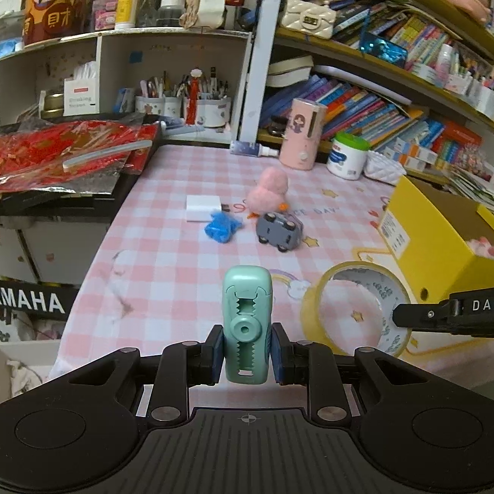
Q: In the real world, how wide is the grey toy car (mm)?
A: 65 mm.
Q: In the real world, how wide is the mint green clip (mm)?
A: 21 mm.
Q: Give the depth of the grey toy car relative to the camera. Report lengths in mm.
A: 385 mm.
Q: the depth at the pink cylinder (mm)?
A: 583 mm.
